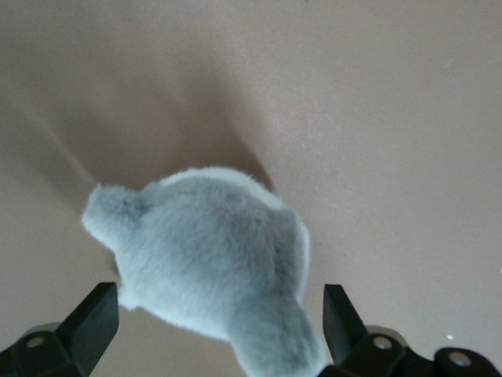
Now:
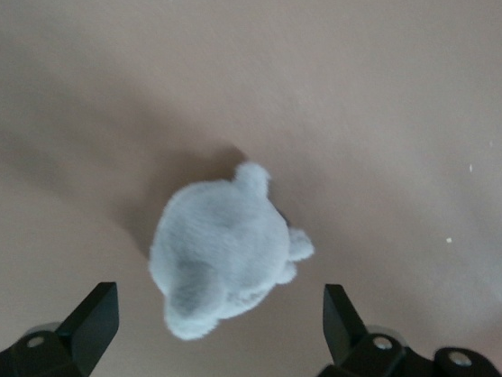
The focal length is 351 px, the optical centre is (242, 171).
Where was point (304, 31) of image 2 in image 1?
[399, 62]
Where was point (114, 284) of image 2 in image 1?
on the gripper
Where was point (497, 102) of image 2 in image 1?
out of view
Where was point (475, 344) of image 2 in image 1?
out of view
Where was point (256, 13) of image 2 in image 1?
[355, 22]
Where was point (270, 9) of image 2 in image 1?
[373, 23]
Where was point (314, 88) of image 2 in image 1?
[383, 132]
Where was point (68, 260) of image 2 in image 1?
[19, 241]
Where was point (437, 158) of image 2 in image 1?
[476, 249]
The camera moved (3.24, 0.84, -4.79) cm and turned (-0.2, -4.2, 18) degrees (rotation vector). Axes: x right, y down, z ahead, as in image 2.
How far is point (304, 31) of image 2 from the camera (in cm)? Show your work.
In image 1: (399, 62)
Lens distortion: small
Without the rotation = (399, 62) rotated by (0.2, 4.2, -18) degrees = (387, 8)
Disparity in x = 387 - 304 = 83 px
Pixels from centre = 387 - 242 = 145 px
Depth = (focal length * move right - pixels from centre * move ahead) / disparity = (351 * 3.24 - 145 * (-4.79)) / 83 = (1137.24 - (-694.55)) / 83 = 1831.79 / 83 = 22.1 cm
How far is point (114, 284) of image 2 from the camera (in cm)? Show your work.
In image 1: it moves with the camera, so can't triangulate
Estimated depth ~ 14.8 cm
